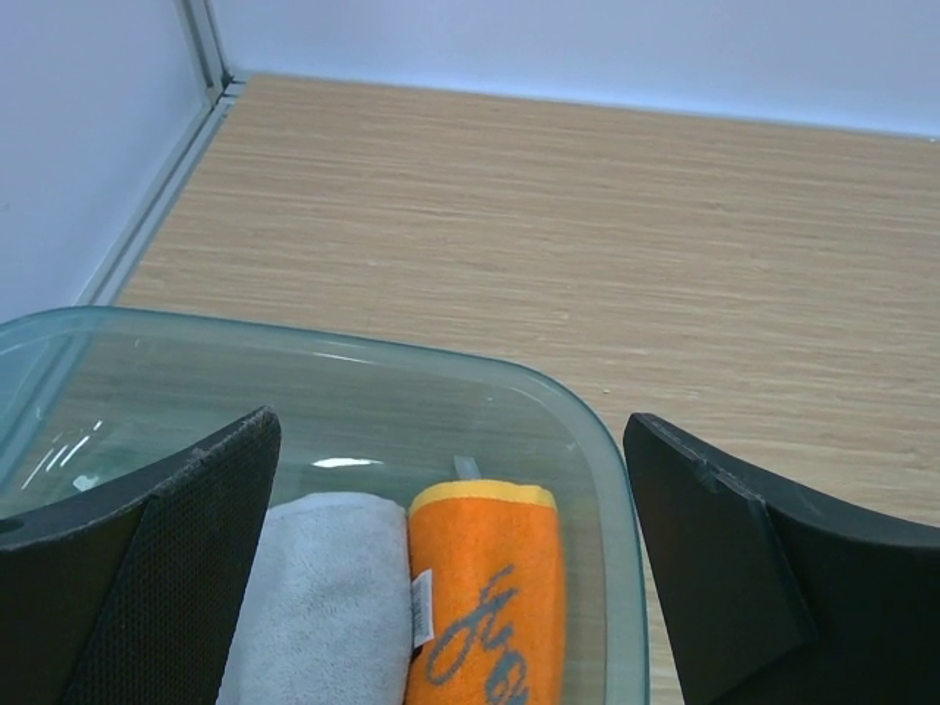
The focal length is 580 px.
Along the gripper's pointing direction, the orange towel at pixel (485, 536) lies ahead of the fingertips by 0.025 metres.
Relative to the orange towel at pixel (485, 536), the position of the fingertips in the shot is higher.
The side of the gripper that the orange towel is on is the right.
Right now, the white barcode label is 0.141 metres from the gripper tips.
